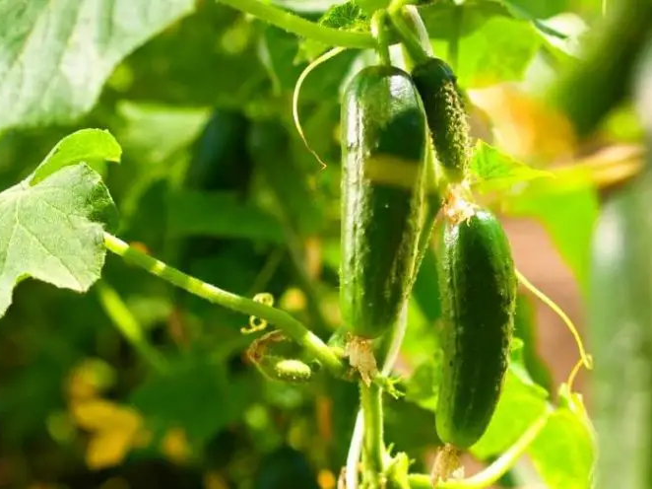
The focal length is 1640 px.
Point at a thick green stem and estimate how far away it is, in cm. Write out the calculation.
Pixel: (228, 302)
Opposite edges: (103, 240), (344, 367)
Size in pixels = sqrt((344 - 103)^2 + (367 - 240)^2) = 272 px
Physical size: about 8.8 cm
Depth = focal length * physical size / size in pixels = 1640 * 8.8 / 272 = 53.1 cm
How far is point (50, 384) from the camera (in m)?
1.198
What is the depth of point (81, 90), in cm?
58.0
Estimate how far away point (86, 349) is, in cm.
115.1
